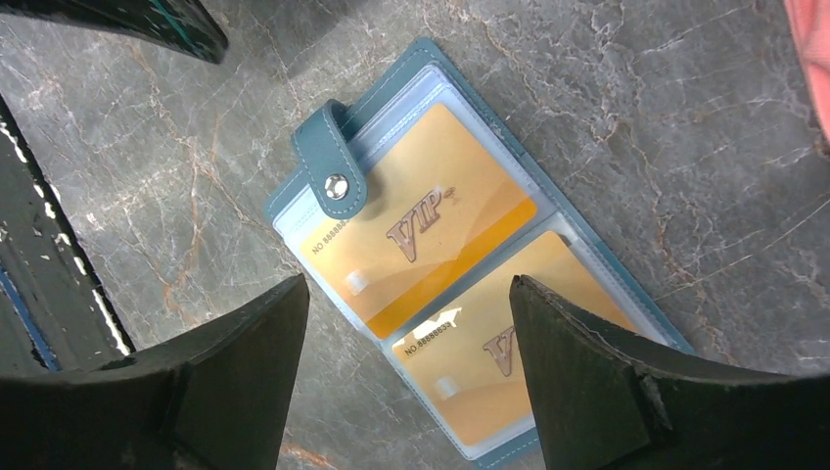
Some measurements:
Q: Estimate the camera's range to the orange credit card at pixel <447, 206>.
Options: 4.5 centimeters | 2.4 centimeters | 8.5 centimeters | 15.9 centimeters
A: 15.9 centimeters
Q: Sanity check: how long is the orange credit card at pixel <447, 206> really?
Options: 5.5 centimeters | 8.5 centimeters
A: 8.5 centimeters
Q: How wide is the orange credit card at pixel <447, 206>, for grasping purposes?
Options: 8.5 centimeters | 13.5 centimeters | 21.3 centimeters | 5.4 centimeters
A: 5.4 centimeters
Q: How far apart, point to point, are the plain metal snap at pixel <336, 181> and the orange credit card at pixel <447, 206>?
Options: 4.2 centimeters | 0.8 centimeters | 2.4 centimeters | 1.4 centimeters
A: 4.2 centimeters
